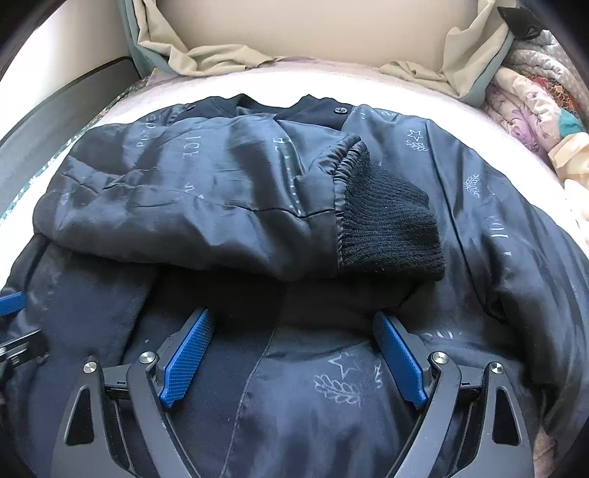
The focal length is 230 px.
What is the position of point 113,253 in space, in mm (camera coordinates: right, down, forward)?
(-107, 1, 107)

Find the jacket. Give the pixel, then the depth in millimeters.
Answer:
(331, 368), 82 millimeters

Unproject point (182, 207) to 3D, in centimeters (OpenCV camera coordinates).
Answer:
(-5.3, -2.2, 10.2)

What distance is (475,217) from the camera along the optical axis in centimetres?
9.7

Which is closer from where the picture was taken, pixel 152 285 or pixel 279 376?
pixel 279 376

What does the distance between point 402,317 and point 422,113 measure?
348 mm

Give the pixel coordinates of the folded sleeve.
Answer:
[191,199]

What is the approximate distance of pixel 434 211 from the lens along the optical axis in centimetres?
11.4

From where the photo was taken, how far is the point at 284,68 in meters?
0.475

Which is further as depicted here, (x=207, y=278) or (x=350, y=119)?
(x=350, y=119)

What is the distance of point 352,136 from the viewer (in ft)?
0.405

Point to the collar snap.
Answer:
(341, 109)

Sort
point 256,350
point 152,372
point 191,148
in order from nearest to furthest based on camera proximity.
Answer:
1. point 152,372
2. point 256,350
3. point 191,148

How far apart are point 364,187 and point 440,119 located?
12.22 inches

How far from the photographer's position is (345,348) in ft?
0.292

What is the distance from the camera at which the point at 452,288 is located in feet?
0.292

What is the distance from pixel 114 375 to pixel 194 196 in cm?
9.1

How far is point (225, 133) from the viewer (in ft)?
0.477

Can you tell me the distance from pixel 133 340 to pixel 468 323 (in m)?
0.162

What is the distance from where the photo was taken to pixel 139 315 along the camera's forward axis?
9.7 centimetres
